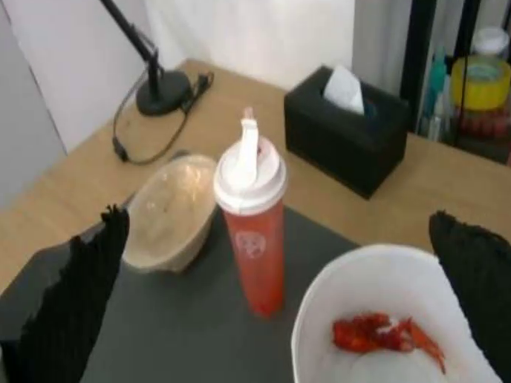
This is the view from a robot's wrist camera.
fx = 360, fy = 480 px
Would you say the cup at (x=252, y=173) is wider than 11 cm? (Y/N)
N
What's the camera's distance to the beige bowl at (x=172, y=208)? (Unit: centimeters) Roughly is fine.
The beige bowl at (x=172, y=208) sits about 66 cm away.
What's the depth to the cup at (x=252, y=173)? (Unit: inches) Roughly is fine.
About 17 in.
